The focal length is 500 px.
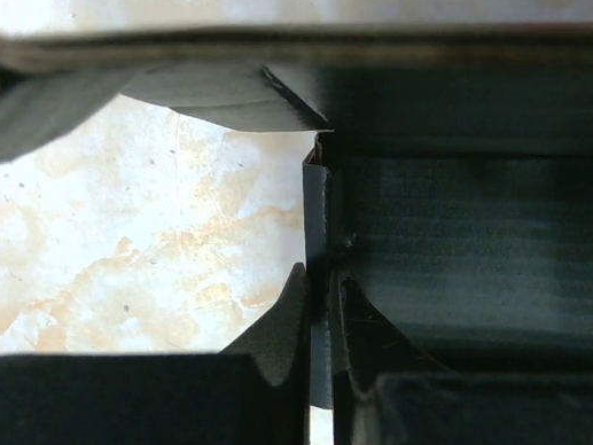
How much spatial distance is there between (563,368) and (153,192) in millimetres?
150

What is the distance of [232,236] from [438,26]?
0.304ft

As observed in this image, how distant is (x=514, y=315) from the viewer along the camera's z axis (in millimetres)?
158

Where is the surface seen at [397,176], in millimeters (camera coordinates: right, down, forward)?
(31, -14, 149)

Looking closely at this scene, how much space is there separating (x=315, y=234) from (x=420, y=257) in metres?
0.04

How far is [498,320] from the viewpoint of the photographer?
0.525ft

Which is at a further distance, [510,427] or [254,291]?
[254,291]

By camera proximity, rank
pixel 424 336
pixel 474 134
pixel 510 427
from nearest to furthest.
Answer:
pixel 510 427, pixel 474 134, pixel 424 336

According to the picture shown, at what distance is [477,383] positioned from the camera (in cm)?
3.2

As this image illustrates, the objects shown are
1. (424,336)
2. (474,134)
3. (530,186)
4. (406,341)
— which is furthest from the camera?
(424,336)

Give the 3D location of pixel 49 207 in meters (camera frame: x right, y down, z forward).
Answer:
(-0.087, -0.006, 0.181)

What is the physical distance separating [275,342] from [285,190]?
0.260 ft

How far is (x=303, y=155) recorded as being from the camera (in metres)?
0.16

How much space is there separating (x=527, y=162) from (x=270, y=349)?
3.88 inches

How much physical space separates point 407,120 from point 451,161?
0.134ft

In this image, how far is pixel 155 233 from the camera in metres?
0.18

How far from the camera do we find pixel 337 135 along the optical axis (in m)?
0.14

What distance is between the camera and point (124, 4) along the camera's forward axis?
150 millimetres

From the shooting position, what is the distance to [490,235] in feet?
0.49

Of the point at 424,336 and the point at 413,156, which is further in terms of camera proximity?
the point at 424,336

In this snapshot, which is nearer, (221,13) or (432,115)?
(432,115)

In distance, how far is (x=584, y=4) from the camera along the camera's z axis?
12.5 centimetres

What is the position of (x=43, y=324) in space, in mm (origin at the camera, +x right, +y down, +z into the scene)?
(-99, 40, 201)
